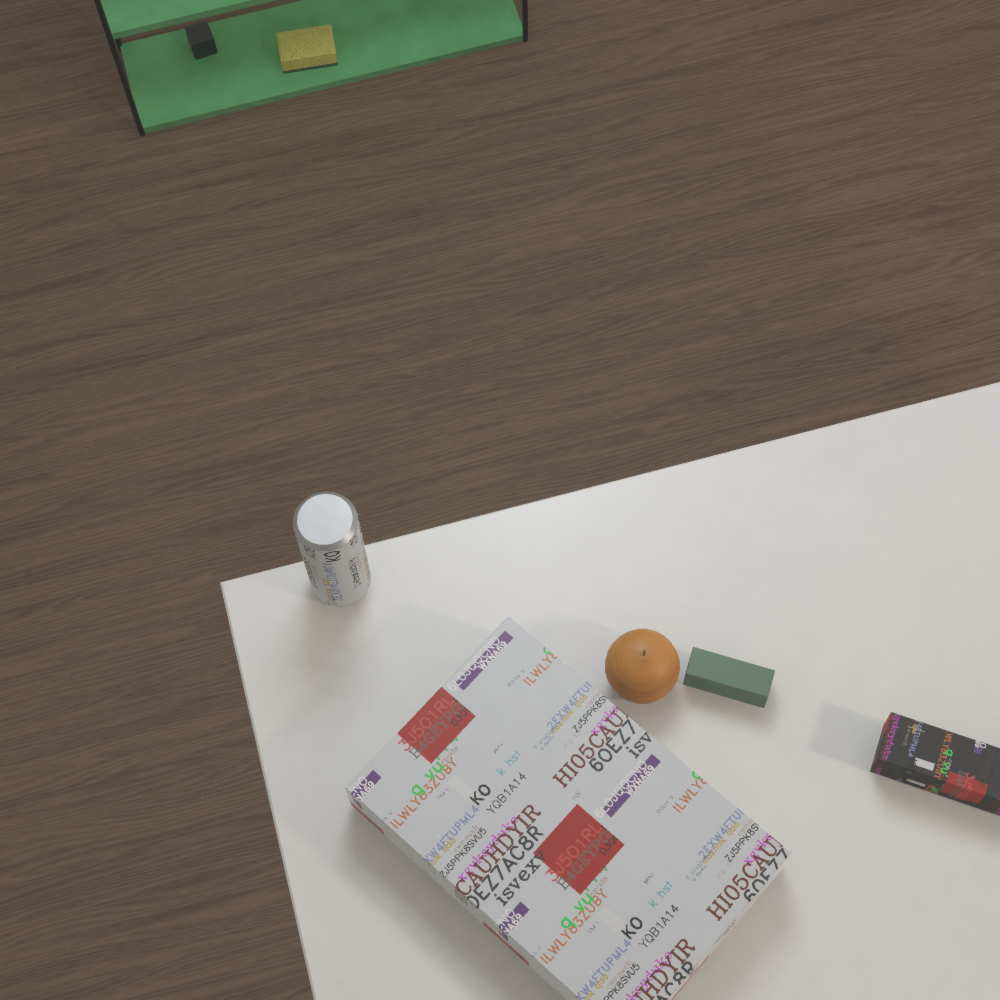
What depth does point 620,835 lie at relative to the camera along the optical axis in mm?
1484

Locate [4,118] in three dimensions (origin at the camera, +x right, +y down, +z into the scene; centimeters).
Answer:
(-76.9, -59.2, 289.5)

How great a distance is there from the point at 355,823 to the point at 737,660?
0.347 metres

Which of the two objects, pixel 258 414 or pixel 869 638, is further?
pixel 258 414

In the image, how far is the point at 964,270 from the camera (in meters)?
2.747

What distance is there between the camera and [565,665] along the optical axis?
5.061 ft

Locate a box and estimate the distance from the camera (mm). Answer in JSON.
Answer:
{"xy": [566, 826], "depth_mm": 1488}

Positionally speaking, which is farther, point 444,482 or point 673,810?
point 444,482

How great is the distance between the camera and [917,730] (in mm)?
1530

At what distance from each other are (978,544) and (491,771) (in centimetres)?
48.2

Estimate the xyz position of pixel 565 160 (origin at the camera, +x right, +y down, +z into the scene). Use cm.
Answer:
(10.0, -51.7, 284.1)

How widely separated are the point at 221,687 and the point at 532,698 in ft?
3.481

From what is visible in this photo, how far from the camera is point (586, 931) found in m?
1.453

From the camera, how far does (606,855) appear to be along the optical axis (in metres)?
1.477

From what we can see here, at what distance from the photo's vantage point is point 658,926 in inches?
57.24

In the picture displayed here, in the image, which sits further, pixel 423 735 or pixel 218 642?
pixel 218 642

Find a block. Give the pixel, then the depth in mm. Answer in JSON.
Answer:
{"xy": [728, 677], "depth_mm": 1562}

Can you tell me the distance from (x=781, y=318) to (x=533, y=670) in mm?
1305

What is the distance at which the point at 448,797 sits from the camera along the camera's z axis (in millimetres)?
1499
